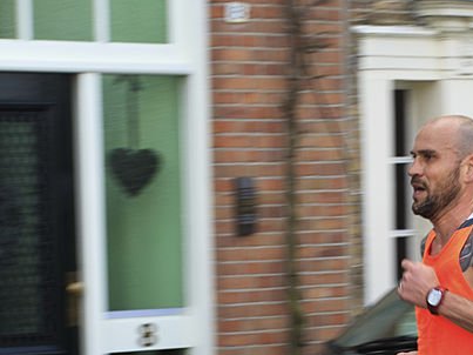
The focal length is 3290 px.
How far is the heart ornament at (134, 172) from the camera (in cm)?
1823.3
